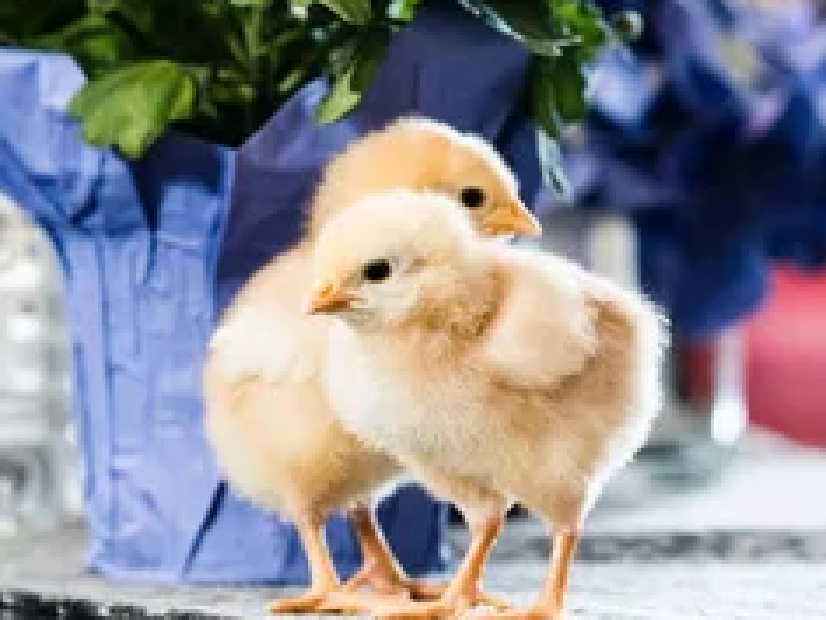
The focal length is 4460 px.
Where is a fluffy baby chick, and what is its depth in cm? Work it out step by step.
Position in the image: (295, 348)
Edge pixels: (274, 611), (414, 120)
Size in the image = √((414 - 274)² + (611 - 120)²) = 511 px
Physical size ≈ 10.6 cm
Distance = focal length × physical size / size in the image = 4460 × 10.6 / 511 = 92.5 cm
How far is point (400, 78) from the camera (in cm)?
96.4
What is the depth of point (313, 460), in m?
0.920
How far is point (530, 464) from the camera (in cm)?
88.5
